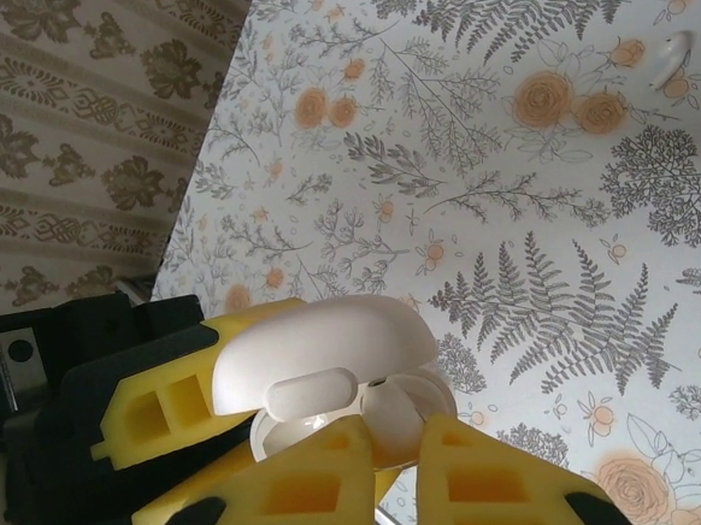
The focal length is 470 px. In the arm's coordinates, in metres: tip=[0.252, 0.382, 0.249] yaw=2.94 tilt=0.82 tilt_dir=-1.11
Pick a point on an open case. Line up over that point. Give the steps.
Open case: at (324, 371)
Spot straight below the gripper: (600, 374)
Error right in the picture: about -0.001 m
Error up in the picture: about 0.014 m
Picture right, in the arm's axes = (cos(yaw), sin(yaw)) = (cos(2.94), sin(2.94)) = (-0.980, 0.200)
Picture up, in the arm's axes = (-sin(yaw), cos(yaw)) = (-0.200, -0.980)
Move = error right * picture right + error up * picture up = -0.001 * (-0.980, 0.200) + 0.014 * (-0.200, -0.980) = (-0.002, -0.014) m
Target = tip + move = (0.252, 0.382) + (-0.002, -0.014) = (0.250, 0.368) m
Distance to move = sqrt((-0.002)^2 + (-0.014)^2) = 0.014 m
Already lined up (within 0.02 m)? 0.014 < 0.02, so yes
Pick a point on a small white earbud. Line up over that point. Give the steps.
Small white earbud: at (406, 410)
Spot straight below the gripper: (600, 374)
Error right in the picture: about 0.007 m (measured in the arm's xy plane; from this camera angle, the point appears left of the landing spot)
Error up in the picture: about 0.007 m (measured in the arm's xy plane; from this camera angle, the point appears below the landing spot)
Picture right, in the arm's axes = (cos(yaw), sin(yaw)) = (cos(2.94), sin(2.94)) = (-0.980, 0.200)
Picture up, in the arm's axes = (-sin(yaw), cos(yaw)) = (-0.200, -0.980)
Move = error right * picture right + error up * picture up = 0.007 * (-0.980, 0.200) + 0.007 * (-0.200, -0.980) = (-0.008, -0.005) m
Target = tip + move = (0.252, 0.382) + (-0.008, -0.005) = (0.244, 0.377) m
Distance to move = sqrt((-0.008)^2 + (-0.005)^2) = 0.009 m
Already lined up (within 0.02 m)? 0.009 < 0.02, so yes
